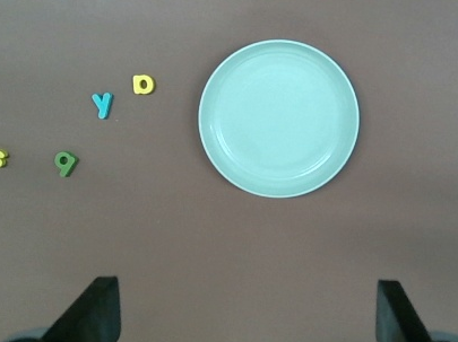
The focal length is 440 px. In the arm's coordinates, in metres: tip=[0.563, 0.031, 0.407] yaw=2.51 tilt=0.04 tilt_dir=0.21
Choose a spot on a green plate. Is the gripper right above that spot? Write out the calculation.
Green plate: at (278, 119)
Spot straight below the gripper: (277, 131)
Gap right in the image ≈ 0.002 m
Gap up in the image ≈ 0.016 m
Image right, in the arm's axes = (cos(yaw), sin(yaw)) = (cos(2.51), sin(2.51)) = (-0.807, 0.590)
Image up, in the arm's axes = (-sin(yaw), cos(yaw)) = (-0.590, -0.807)
Move = gap right × image right + gap up × image up = 0.002 × (-0.807, 0.590) + 0.016 × (-0.590, -0.807) = (-0.011, -0.012) m
Goal = tip + move = (0.563, 0.031) + (-0.011, -0.012) = (0.552, 0.019) m
Distance to move = √((-0.011)² + (-0.012)²) = 0.016 m
Lined up (within 0.02 m)? 0.016 < 0.02, so yes
